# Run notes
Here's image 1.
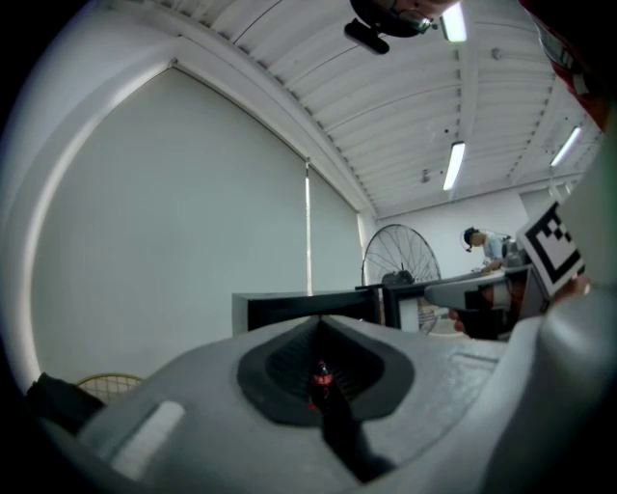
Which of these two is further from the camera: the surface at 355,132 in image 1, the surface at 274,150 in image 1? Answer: surface at 355,132 in image 1
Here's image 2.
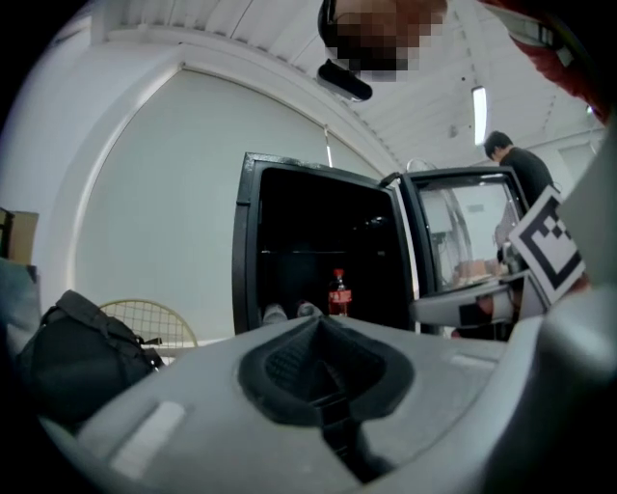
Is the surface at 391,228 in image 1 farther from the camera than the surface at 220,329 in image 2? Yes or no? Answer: yes
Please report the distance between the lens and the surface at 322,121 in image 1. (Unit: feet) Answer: 4.8
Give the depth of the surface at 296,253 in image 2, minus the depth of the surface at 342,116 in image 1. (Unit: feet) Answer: -2.8
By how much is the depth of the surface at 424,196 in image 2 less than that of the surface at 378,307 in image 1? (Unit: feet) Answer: 0.3
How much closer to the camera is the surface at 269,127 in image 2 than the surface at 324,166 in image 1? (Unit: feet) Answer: 2.6
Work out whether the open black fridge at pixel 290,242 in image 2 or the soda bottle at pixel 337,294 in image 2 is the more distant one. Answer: open black fridge
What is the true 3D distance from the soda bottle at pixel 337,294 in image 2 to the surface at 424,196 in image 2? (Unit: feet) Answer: 1.1
